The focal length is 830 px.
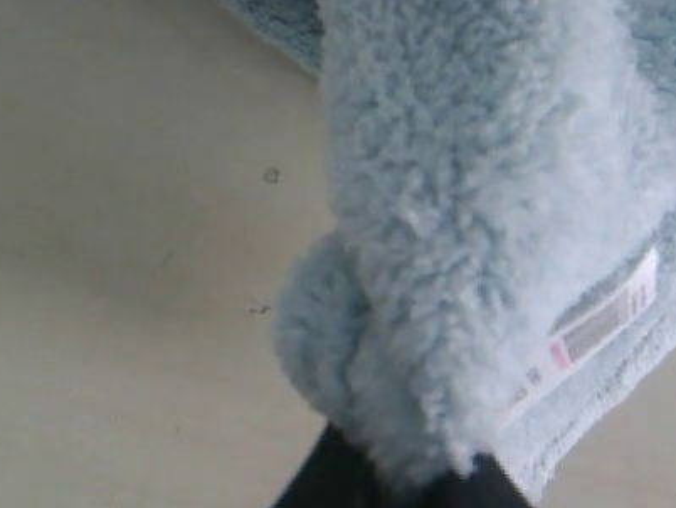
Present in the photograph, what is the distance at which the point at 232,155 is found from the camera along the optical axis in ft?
0.697

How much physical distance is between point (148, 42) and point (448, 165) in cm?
12.5

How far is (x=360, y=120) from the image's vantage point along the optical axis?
108 mm

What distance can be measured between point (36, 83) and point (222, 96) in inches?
1.72

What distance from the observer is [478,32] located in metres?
0.108

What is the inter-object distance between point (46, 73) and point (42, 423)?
88mm

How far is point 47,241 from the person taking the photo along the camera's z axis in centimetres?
21.3

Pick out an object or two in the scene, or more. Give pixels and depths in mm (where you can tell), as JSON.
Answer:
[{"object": "white tag", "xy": [599, 323]}, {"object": "towel", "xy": [538, 133], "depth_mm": 107}]

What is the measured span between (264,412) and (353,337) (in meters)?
0.126

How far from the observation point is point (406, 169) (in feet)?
0.344

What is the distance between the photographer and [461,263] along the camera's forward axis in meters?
0.102

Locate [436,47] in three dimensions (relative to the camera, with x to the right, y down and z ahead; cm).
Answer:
(1.3, -2.7, 10.9)

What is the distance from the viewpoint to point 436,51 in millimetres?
109

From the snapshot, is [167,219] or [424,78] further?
[167,219]

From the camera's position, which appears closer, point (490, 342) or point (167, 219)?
point (490, 342)

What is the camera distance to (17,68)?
0.674 ft

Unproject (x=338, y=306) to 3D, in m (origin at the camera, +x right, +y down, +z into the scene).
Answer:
(0.000, 0.007, 0.107)
